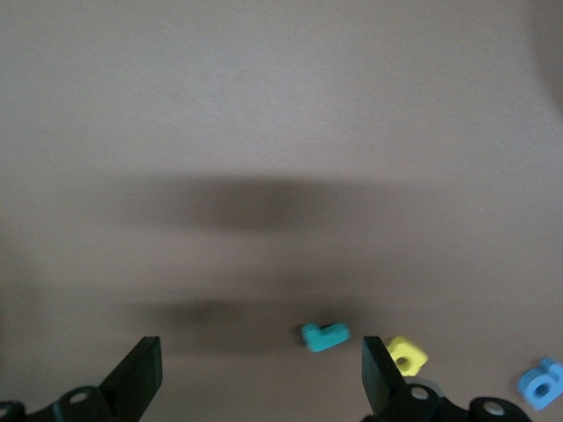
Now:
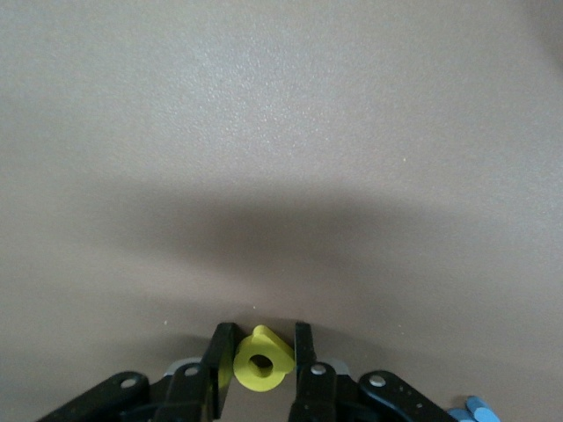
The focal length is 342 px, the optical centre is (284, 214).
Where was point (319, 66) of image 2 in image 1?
[418, 158]
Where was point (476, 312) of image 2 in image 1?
[540, 300]
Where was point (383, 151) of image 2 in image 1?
[466, 206]
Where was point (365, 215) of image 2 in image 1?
[459, 250]
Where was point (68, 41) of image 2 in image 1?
[247, 172]
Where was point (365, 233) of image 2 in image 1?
[460, 262]
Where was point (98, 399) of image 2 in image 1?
on the gripper
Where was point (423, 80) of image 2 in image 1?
[488, 154]
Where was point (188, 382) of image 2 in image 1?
on the gripper
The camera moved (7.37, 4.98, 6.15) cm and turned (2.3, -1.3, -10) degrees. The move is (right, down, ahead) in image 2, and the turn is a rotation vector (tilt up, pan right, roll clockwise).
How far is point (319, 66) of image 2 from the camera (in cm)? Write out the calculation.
Same point in image 1: (418, 158)
Lens distortion: small
With the camera's turn undone = (418, 158) rotated by (-2.3, 1.3, 10) degrees = (433, 196)
Shift in y = 196 - 66 = 130 px
Pixels from centre = 196 - 214 = -18 px
Depth = (focal length × move down - pixels from centre × move ahead) / shift = (342 × 4.98 - (-18) × 6.15) / 130 = (1703.16 - (-110.7)) / 130 = 1813.86 / 130 = 14.0 cm
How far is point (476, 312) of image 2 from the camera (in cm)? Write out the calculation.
Same point in image 1: (540, 300)
Lens distortion: small
With the camera's turn undone = (540, 300) rotated by (-2.3, 1.3, 10) degrees = (535, 362)
Shift in x = 535 - 476 = 59 px
Pixels from centre = 535 - 284 = 251 px
Depth = (focal length × move right - pixels from centre × move ahead) / shift = (342 × 7.37 - 251 × 6.15) / 59 = (2520.54 - 1543.65) / 59 = 976.89 / 59 = 16.6 cm
